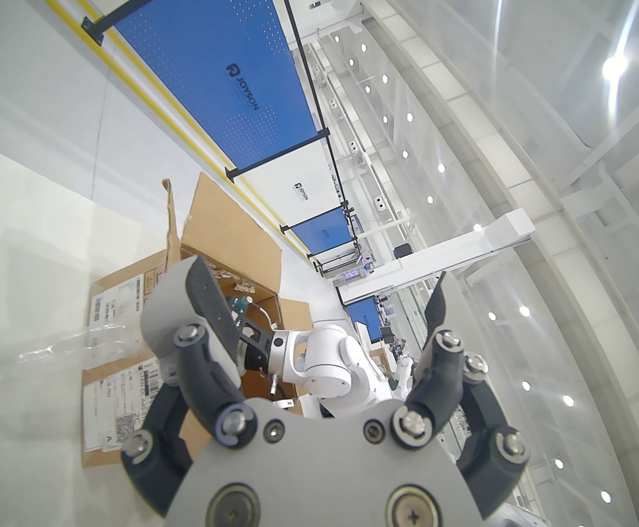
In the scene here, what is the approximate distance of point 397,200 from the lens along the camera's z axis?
7093 millimetres

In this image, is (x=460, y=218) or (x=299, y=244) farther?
(x=460, y=218)

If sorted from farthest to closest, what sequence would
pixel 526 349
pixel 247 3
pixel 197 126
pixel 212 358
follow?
pixel 526 349
pixel 197 126
pixel 247 3
pixel 212 358

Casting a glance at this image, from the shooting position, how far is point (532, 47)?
3620 mm

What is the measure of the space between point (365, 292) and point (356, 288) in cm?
25.4

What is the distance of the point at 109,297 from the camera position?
31.2 cm

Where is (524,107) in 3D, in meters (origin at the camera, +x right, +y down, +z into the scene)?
(3.810, -2.995, 4.238)

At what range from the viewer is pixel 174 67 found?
1.58 metres

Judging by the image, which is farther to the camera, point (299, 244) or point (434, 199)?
point (434, 199)

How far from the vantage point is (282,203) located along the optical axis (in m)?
3.25

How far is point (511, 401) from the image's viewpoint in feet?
17.68

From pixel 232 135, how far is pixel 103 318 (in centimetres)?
232.1

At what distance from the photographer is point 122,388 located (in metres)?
0.26

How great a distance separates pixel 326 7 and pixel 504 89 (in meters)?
5.51

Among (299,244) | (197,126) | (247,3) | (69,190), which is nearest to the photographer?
(69,190)

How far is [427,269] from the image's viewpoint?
547.7 centimetres

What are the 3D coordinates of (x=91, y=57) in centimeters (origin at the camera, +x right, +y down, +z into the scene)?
(-134.5, -118.7, 121.1)

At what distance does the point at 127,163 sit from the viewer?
1.27 meters

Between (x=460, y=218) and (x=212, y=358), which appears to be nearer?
(x=212, y=358)

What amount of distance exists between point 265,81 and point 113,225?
1.97 meters

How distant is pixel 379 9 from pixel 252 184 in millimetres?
7904

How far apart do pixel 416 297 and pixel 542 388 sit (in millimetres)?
3438

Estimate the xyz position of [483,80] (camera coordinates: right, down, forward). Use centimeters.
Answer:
(340.7, -396.5, 482.6)
